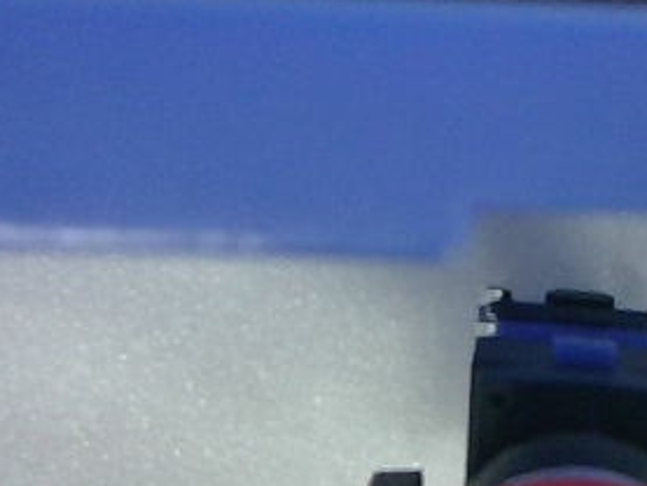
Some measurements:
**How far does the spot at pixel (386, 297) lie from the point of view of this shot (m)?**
about 0.178 meters

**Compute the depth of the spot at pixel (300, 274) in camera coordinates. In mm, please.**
about 178 millimeters

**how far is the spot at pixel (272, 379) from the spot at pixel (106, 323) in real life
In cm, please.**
about 2.8 centimeters

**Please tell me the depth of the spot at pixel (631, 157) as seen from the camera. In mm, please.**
about 58 millimeters

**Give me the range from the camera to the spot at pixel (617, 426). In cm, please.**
about 13.8 centimeters

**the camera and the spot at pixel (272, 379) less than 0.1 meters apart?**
no

